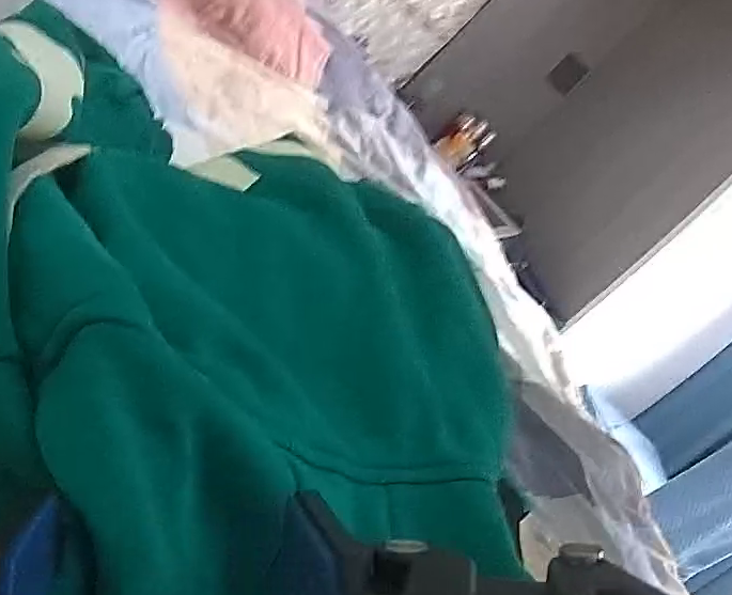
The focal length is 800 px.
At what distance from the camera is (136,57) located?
0.74 m

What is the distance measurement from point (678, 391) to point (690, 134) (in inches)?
33.09

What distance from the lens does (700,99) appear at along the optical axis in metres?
1.62

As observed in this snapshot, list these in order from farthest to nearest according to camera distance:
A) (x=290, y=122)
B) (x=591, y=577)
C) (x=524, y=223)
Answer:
(x=524, y=223) → (x=290, y=122) → (x=591, y=577)

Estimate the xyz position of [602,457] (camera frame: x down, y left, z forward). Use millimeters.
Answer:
(182, -285, 914)

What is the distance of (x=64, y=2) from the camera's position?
2.233 ft

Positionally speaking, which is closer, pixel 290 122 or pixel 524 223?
pixel 290 122

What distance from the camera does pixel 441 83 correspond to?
164.0cm

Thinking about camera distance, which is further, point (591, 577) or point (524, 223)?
point (524, 223)

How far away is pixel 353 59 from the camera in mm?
1093

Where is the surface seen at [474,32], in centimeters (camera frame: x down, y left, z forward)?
(-53.4, -24.0, 158.4)

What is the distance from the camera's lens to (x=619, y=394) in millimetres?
2027

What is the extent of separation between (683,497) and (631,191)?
0.64 metres

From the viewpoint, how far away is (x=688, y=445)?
6.971 feet

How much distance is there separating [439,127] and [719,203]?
0.63 m

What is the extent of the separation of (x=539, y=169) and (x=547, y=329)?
0.80 meters

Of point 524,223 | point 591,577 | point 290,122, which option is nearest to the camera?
point 591,577

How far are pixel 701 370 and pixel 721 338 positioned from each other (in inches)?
5.16

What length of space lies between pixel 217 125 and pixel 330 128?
223 mm

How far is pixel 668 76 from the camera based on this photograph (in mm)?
1690

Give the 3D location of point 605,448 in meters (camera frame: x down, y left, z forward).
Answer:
(0.174, -0.294, 0.933)

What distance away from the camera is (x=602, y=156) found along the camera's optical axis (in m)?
1.75
